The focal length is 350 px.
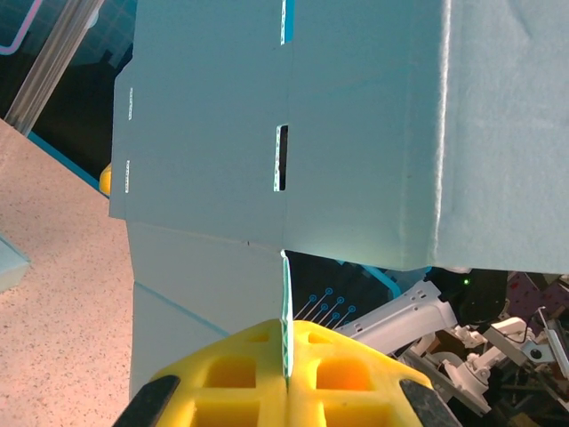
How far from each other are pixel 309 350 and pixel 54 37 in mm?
903

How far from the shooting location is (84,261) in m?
0.569

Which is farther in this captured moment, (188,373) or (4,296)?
(4,296)

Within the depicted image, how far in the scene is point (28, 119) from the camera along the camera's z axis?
778 mm

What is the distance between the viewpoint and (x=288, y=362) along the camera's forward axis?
0.068m

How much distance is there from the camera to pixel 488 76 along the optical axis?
0.230 ft

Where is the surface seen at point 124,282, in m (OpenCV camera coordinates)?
(-0.275, 0.119, 0.591)

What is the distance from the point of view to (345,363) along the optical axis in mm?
70

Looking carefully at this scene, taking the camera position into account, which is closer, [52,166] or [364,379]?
[364,379]

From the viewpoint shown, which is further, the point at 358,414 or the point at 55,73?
the point at 55,73

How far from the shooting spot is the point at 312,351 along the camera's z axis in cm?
7.3

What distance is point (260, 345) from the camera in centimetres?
7.6

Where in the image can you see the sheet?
(356,133)

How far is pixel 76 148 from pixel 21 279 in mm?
441

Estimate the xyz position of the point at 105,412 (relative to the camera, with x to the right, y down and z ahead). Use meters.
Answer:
(-0.207, 0.231, 0.397)

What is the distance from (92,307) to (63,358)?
0.098 meters

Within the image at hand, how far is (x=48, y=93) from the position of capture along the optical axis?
77.0 centimetres

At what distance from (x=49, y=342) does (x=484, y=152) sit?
0.509 meters
